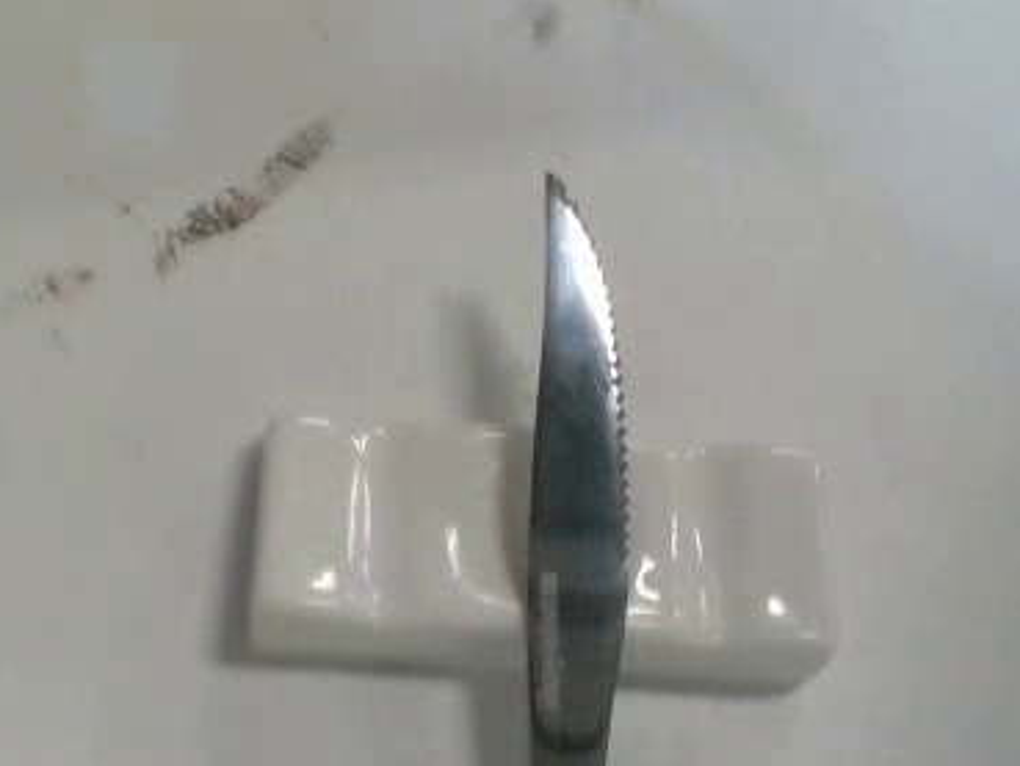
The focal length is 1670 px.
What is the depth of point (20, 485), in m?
0.312
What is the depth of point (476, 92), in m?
0.347
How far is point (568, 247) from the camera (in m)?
0.297
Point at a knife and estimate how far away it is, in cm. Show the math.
Pixel: (579, 427)
Endpoints: (529, 640), (620, 640)
Size in pixels = 620 - 529 = 91 px
Actual size ≈ 1.6 cm
Depth = focal length * actual size / size in pixels = 1670 * 1.6 / 91 = 29.4 cm
